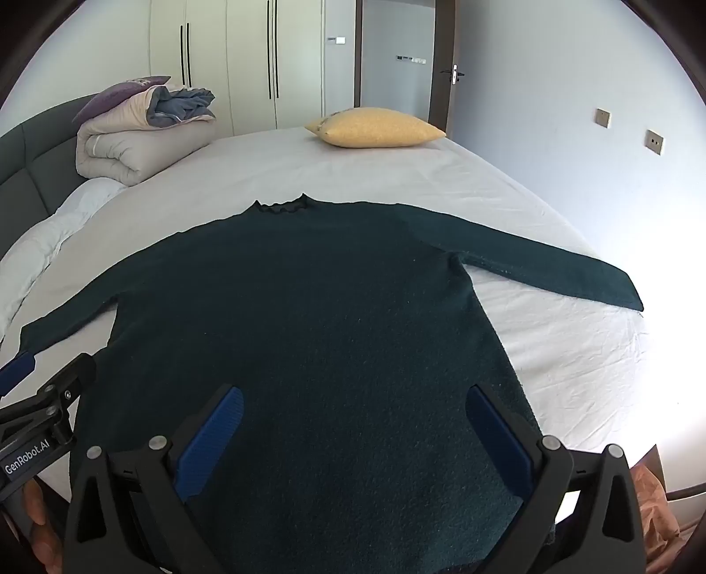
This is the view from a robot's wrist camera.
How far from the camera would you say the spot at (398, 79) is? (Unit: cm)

It's about 269.7 cm away.

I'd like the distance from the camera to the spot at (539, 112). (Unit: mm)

1068 mm or so.

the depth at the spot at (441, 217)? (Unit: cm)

The spot at (441, 217) sits about 41.1 cm away.

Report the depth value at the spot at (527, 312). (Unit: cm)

27.5 cm or so.

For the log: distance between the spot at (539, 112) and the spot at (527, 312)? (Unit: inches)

Looks like 68.6 in.

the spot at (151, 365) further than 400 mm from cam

no

